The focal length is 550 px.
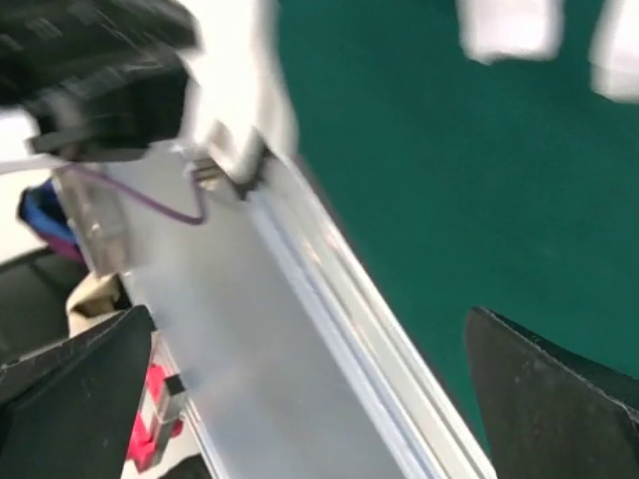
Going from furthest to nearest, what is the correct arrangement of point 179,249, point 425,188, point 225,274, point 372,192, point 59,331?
point 59,331 > point 179,249 > point 225,274 > point 372,192 > point 425,188

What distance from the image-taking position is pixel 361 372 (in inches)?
16.17

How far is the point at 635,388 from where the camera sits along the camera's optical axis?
8.9 centimetres

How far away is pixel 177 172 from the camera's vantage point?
2.021 ft

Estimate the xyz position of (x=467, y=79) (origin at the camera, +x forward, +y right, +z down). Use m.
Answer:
(0.268, 0.072, -0.078)

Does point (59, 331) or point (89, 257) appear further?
point (59, 331)

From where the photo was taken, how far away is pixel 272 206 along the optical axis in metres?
0.459

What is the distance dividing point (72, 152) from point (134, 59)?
0.255 metres

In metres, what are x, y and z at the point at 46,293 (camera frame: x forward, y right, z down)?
(2.310, -1.171, 0.232)

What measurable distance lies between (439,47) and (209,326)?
475 millimetres

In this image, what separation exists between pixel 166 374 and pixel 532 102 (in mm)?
768

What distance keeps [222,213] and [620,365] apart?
0.390 m

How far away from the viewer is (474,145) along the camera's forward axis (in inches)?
10.80

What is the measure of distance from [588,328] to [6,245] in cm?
256.2

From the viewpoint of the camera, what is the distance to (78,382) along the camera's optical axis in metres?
0.102

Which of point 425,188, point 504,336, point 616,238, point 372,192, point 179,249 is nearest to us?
point 504,336

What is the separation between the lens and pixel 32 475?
0.085 m

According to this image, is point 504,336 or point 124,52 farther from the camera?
point 124,52

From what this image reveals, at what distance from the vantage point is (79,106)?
0.399m

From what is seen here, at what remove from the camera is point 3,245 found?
233.2 cm

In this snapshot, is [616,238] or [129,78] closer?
[616,238]

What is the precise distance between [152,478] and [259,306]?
81.4 centimetres

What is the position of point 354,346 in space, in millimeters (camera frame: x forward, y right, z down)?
(413, 27, 81)
